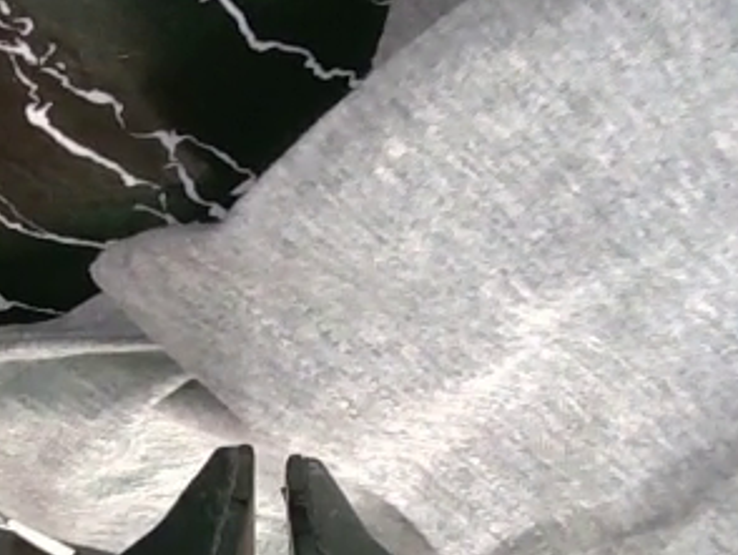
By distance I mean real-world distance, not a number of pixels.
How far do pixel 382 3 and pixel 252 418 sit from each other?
0.068 meters

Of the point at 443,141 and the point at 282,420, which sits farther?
the point at 282,420

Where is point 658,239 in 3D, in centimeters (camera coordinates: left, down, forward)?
(-4.1, -0.5, 14.4)

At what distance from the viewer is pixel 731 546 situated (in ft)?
0.619

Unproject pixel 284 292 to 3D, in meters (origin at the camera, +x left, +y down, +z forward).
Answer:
(0.012, 0.002, 0.143)

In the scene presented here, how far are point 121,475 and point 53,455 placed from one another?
17mm

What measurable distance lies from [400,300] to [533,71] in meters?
0.039

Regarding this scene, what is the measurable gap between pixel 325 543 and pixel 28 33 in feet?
0.314

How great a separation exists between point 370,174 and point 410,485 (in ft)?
0.271

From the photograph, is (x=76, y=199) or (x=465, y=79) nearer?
(x=465, y=79)

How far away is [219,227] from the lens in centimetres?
13.4

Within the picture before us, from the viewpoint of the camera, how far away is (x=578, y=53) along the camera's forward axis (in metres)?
0.125

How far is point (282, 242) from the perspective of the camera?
13.5 centimetres

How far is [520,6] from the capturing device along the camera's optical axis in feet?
0.409

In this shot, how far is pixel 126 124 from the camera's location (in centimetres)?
16.2

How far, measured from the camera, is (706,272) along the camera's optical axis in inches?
6.00

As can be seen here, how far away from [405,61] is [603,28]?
0.024m

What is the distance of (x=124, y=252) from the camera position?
0.142 metres

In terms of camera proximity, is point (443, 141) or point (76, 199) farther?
point (76, 199)

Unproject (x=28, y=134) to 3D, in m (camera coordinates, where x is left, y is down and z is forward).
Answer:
(0.057, -0.024, 0.162)

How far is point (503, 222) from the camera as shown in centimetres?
13.8
